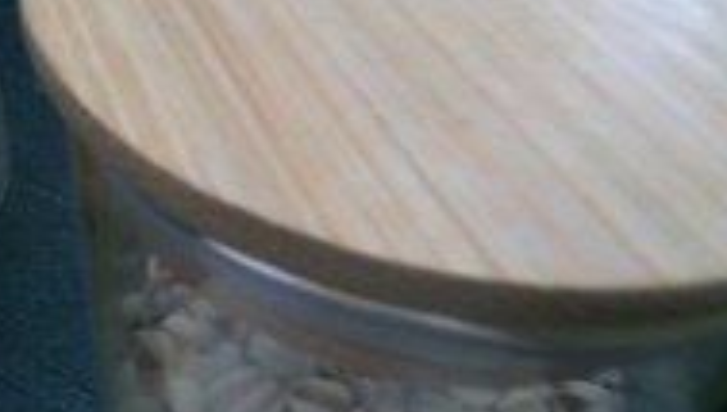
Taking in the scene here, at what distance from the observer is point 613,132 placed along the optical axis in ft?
0.172

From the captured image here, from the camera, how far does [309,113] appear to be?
49 millimetres

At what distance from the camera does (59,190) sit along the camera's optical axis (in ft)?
0.496

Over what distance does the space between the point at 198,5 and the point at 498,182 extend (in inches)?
0.93

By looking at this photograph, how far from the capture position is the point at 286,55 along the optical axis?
5.3 centimetres

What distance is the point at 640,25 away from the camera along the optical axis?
6.3 cm

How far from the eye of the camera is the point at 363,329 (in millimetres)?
47

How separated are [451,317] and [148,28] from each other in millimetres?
27

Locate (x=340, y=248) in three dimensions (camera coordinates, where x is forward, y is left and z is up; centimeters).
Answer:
(4.2, 0.1, -0.2)

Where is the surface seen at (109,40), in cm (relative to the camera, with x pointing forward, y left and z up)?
(5.1, 1.6, 1.0)

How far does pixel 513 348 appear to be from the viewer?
4.6 centimetres

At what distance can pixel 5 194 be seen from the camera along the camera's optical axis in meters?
0.146

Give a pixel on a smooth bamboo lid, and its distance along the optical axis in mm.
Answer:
(475, 40), 58 mm
